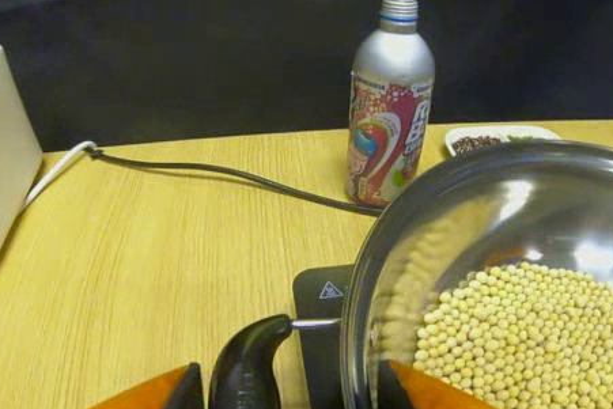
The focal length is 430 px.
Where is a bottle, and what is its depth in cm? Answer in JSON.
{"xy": [392, 63], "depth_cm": 25.5}
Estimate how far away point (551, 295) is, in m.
0.188
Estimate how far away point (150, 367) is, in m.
0.221
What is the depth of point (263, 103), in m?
0.545
